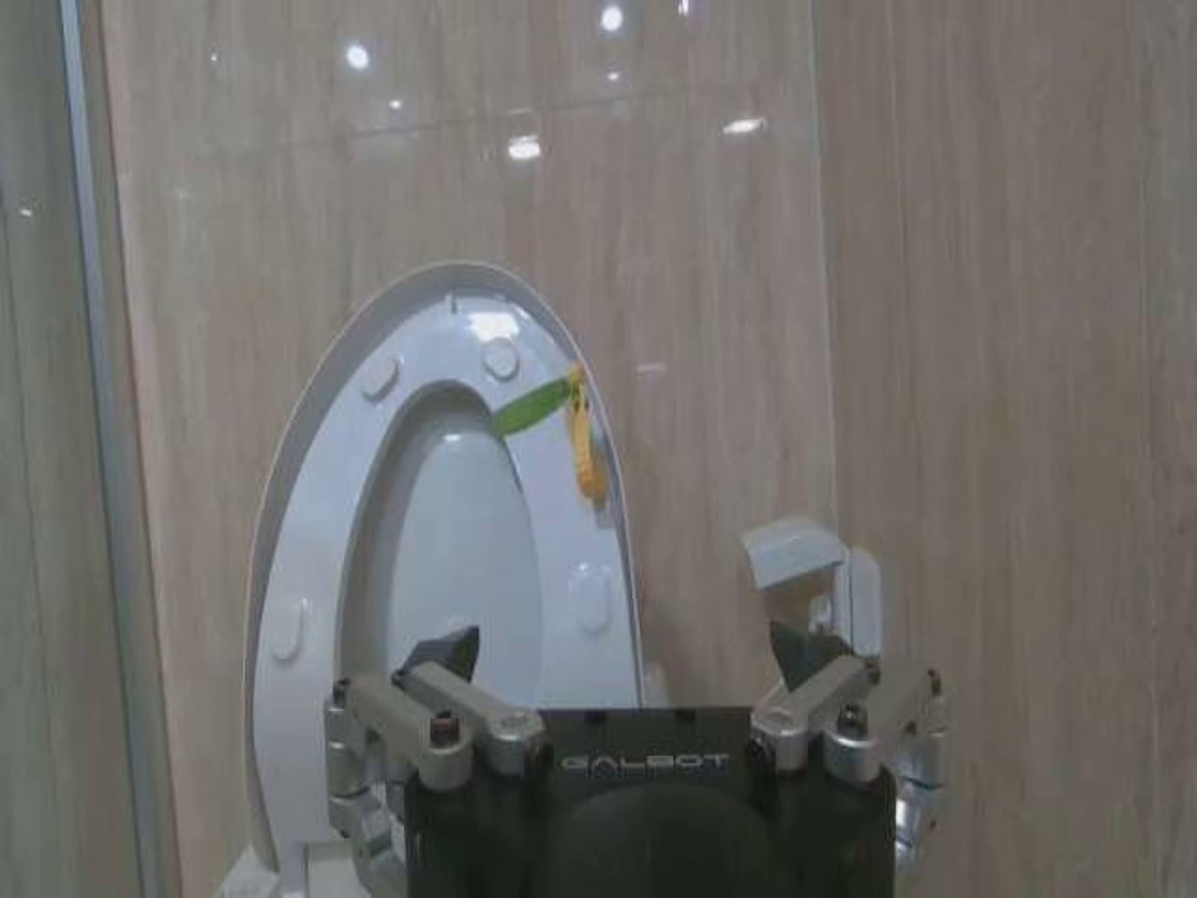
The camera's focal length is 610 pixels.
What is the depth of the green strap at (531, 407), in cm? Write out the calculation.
Real span ≈ 7.8 cm
Edges: (496, 425), (568, 389)
Span in pixels = √((568 - 496)² + (425 - 389)²) = 80 px
Distance from the camera = focal length × real span / span in pixels = 610 × 7.8 / 80 = 59.5 cm
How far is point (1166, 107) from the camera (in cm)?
32.1
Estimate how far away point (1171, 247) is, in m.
0.319
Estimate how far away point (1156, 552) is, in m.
0.333
